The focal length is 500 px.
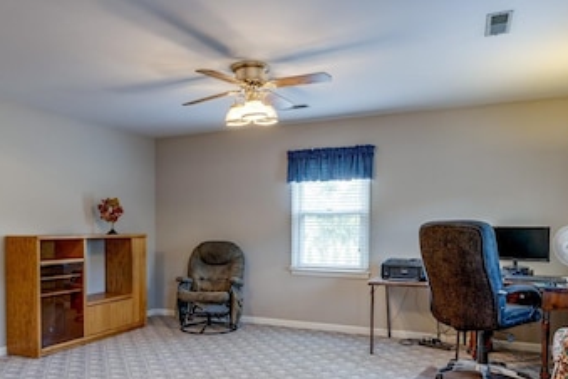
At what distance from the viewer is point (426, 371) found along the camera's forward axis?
13.5ft

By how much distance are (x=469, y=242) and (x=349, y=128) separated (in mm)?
2410

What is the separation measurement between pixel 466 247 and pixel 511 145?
194cm

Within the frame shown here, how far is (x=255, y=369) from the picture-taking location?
13.1ft

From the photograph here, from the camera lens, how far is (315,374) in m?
3.90

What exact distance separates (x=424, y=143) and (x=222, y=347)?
2.92 metres

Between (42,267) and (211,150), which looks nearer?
(42,267)

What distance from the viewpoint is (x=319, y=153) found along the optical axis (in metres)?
5.68

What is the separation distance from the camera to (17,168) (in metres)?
4.56

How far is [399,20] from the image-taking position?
3.07 metres

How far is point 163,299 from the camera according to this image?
254 inches

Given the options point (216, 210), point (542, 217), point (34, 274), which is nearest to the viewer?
point (34, 274)

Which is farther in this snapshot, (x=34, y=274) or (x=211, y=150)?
(x=211, y=150)

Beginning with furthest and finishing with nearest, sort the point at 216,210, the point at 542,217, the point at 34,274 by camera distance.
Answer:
the point at 216,210 > the point at 542,217 > the point at 34,274

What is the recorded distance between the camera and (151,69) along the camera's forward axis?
3.73m

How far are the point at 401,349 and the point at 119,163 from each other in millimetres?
3779

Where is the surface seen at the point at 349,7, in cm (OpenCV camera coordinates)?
(34, -97, 287)

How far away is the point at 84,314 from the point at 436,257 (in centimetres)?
333

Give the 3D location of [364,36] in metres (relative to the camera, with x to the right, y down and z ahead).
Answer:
(0.48, -0.93, 3.28)

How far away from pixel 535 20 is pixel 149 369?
3581mm

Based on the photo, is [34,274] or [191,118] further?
[191,118]

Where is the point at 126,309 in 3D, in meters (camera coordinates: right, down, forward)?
(-1.76, 1.34, 5.35)

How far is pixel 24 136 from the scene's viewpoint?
467 centimetres
